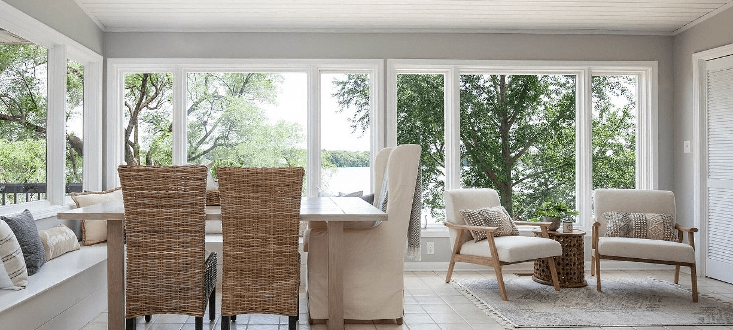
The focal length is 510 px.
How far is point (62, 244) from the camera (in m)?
3.607
